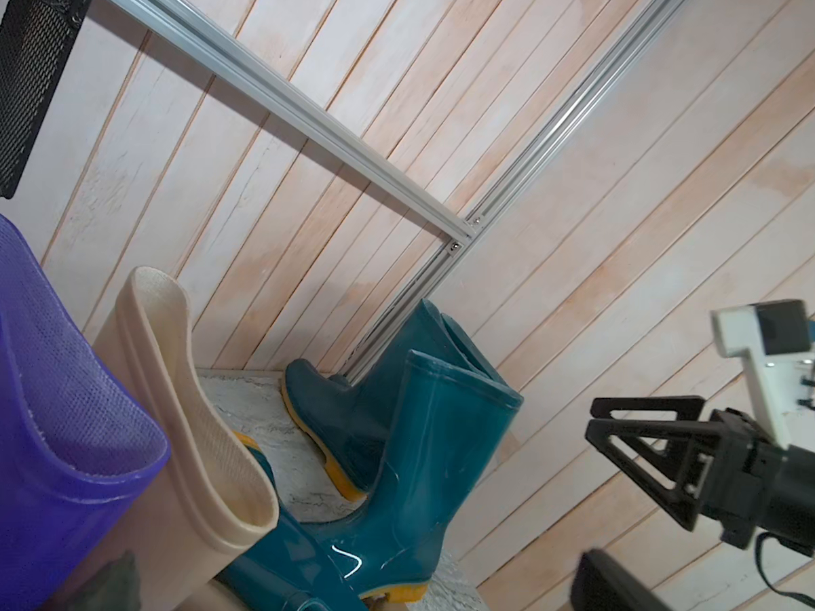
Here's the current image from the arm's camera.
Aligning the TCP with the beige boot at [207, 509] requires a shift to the left.
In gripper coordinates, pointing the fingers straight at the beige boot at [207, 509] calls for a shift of 6.1 centimeters left and 6.3 centimeters down.
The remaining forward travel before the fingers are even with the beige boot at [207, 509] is 7.0 centimeters.
